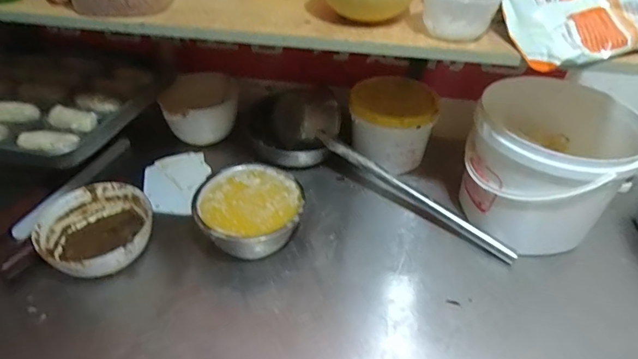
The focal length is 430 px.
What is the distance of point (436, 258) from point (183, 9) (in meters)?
0.618

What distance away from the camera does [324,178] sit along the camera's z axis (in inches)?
37.83

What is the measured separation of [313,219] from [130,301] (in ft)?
1.157

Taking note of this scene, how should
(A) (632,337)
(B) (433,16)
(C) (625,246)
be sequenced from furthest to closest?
(C) (625,246), (A) (632,337), (B) (433,16)

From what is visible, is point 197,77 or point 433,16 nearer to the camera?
point 433,16

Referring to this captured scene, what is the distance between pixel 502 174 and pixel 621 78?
488mm

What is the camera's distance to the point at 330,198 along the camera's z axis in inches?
35.68

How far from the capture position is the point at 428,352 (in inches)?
25.33

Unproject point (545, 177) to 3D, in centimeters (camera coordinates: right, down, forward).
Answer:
(35.0, -0.3, 66.5)

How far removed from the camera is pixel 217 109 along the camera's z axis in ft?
3.147

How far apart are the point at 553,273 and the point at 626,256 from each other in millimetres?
155

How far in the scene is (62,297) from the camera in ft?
2.321

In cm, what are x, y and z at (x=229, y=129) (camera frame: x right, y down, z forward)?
(-21.0, -11.8, 101.4)

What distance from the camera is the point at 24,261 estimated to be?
72.8 centimetres

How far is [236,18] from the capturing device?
0.688m

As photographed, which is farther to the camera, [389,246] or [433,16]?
[389,246]

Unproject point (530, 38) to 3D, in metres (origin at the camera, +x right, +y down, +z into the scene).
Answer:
(0.283, -0.188, 0.573)

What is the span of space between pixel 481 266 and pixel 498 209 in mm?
105

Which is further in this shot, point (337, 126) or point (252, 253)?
point (337, 126)

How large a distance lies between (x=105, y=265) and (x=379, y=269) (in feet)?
1.477

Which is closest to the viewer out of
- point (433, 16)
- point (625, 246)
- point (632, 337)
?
point (433, 16)

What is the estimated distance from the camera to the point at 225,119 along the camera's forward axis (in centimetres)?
98.7

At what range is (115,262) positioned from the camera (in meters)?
0.670
